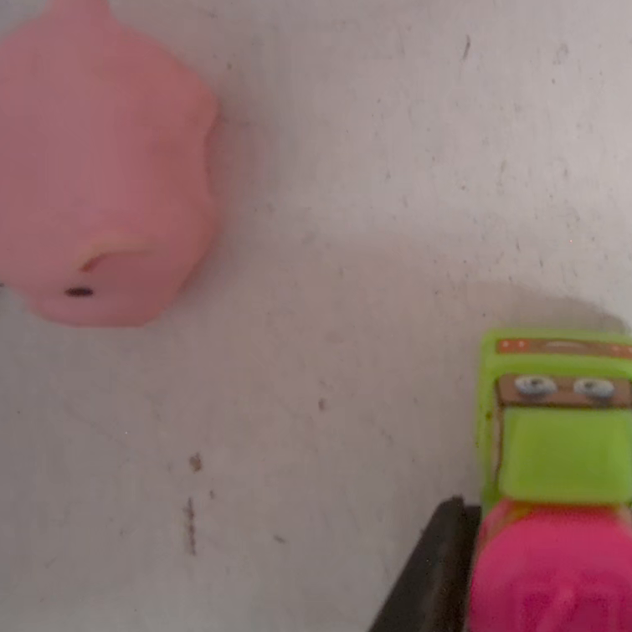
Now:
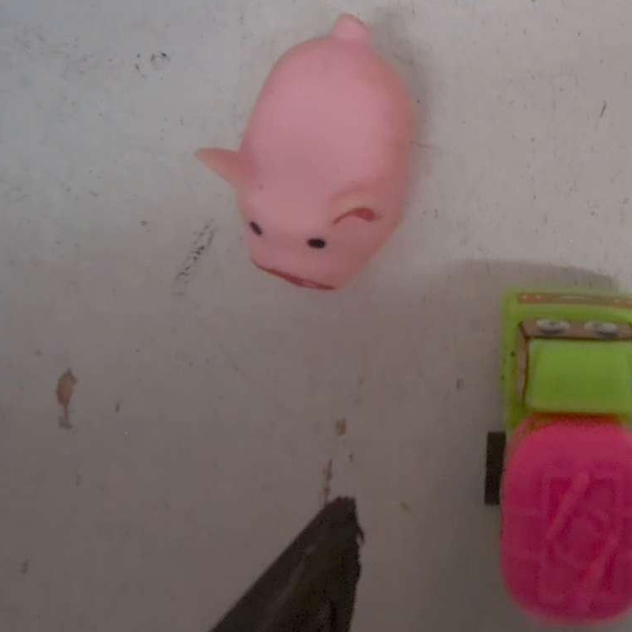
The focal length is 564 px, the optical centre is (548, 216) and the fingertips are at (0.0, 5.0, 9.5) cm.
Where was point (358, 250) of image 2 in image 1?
[156, 280]
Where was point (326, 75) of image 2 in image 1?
[44, 76]
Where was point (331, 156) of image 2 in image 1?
[69, 184]
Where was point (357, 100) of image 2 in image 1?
[93, 103]
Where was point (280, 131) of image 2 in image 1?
out of view
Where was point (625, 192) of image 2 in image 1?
[502, 156]
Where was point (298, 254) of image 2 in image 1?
[65, 304]
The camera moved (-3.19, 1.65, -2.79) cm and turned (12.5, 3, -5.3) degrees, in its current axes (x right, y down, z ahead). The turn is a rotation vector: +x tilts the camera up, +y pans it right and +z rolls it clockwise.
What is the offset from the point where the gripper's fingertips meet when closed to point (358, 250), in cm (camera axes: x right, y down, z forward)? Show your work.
In image 1: (156, 280)
Lens distortion: small
Without the rotation = (156, 280) rotated by (-12.5, -3, 5.3) degrees = (81, 373)
Disparity in x = 81 - 358 = -277 px
Pixels from centre = 81 - 548 = -467 px
Depth = (focal length * move right - pixels from centre * move ahead) / disparity = (564 * (-3.19) - (-467) * (-2.79)) / (-277) = (-1799.16 - 1302.93) / (-277) = -3102.09 / (-277) = 11.2 cm
Right of the camera = (x - centre x) * depth / focal length = (358 - 548) * 11.2 / 564 = -3.8 cm
Down from the camera = (y - centre y) * depth / focal length = (250 - 216) * 11.2 / 564 = 0.7 cm
Offset = (right, down, depth) - fingertips = (-3.8, 0.7, 11.2) - (0.0, 5.0, 9.5) = (-3.8, -4.3, 1.7) cm
Would the fingertips close on that exact spot? no
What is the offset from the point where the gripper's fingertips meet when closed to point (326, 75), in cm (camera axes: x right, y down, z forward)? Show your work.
In image 1: (44, 76)
Lens distortion: small
Without the rotation = (44, 76) rotated by (-12.5, -3, 5.3) degrees = (20, 151)
Disparity in x = 20 - 326 = -306 px
Pixels from centre = 20 - 548 = -528 px
Depth = (focal length * move right - pixels from centre * move ahead) / disparity = (564 * (-3.19) - (-528) * (-2.79)) / (-306) = (-1799.16 - 1473.12) / (-306) = -3272.28 / (-306) = 10.7 cm
Right of the camera ≈ -4.2 cm
Down from the camera ≈ -2.5 cm
Offset = (right, down, depth) - fingertips = (-4.2, -2.5, 10.7) - (0.0, 5.0, 9.5) = (-4.2, -7.5, 1.2) cm
Would the fingertips close on that exact spot? no
